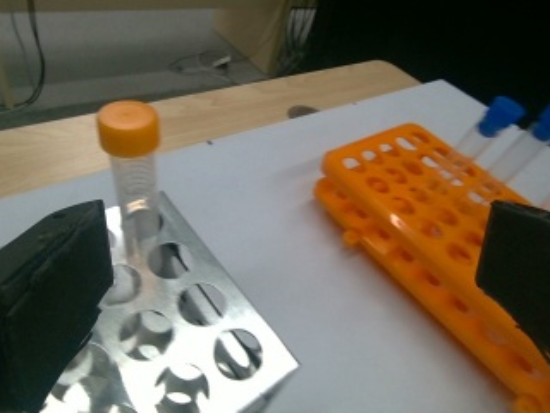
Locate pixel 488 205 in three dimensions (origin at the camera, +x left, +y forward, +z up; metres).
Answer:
(-0.155, 0.278, 0.001)

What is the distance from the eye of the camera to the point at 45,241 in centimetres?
6.7

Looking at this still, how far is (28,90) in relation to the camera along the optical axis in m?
1.399

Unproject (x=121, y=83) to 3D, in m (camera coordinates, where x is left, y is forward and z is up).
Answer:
(0.668, 1.579, 0.534)

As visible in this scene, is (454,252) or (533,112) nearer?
(454,252)

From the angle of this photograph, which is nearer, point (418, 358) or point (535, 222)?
point (535, 222)

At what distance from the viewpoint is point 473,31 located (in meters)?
1.078

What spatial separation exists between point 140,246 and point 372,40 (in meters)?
1.432

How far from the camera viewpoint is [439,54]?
46.47 inches

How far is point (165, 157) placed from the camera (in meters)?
0.304

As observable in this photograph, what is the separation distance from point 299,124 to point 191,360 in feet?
0.977

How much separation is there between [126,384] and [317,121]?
33.2 cm

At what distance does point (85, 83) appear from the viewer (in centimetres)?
152.0

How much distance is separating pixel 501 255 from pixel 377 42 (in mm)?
1449

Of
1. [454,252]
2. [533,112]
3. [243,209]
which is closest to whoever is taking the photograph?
[454,252]

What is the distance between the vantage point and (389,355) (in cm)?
23.1

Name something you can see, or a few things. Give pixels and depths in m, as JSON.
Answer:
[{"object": "orange rack", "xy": [421, 224], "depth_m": 0.249}, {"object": "orange-capped tube", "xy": [129, 172], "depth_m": 0.132}, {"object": "metal rack", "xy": [234, 350], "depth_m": 0.133}]

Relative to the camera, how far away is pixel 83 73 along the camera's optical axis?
5.152 ft
